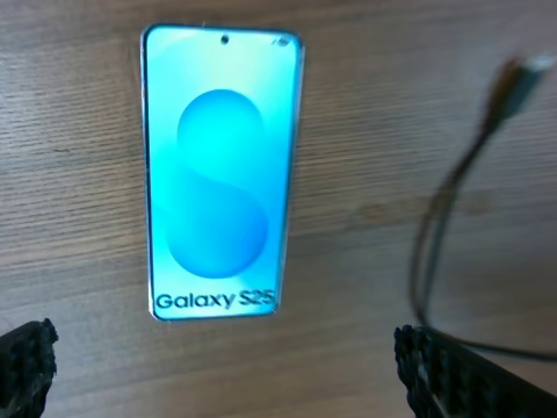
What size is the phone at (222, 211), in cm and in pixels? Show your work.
Real size ≈ 14.2 cm
Opposite edges: (222, 28), (222, 316)
Apparent size = 316 - 28 = 288 px
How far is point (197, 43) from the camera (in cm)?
15.9
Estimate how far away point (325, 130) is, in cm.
18.8
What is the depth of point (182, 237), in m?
0.187
